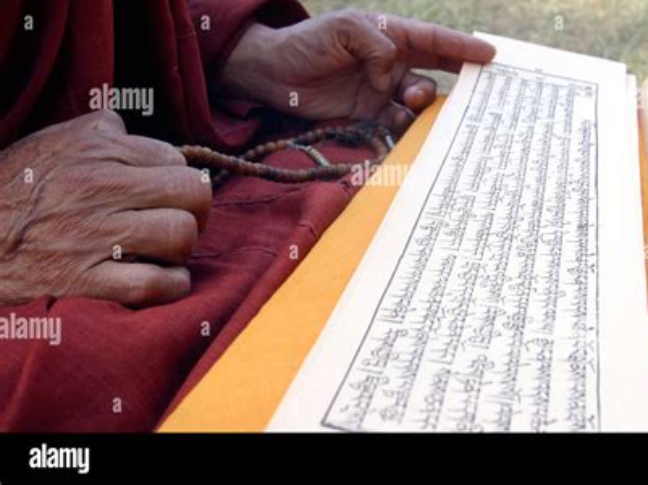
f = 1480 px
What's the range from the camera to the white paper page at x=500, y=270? 83.2 cm
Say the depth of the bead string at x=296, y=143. 108.5 cm
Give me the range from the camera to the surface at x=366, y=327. 78.0 cm
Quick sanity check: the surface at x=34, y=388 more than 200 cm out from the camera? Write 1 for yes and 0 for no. 0
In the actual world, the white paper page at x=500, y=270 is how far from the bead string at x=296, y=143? 29.6 cm
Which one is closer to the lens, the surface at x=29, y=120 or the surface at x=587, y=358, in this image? the surface at x=587, y=358
